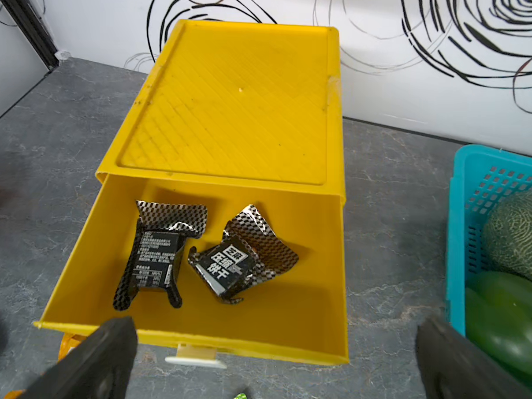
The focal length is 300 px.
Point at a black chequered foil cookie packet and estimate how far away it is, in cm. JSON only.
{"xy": [249, 258], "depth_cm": 23.5}
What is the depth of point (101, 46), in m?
0.661
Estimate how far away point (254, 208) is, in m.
0.269
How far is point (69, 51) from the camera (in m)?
0.702
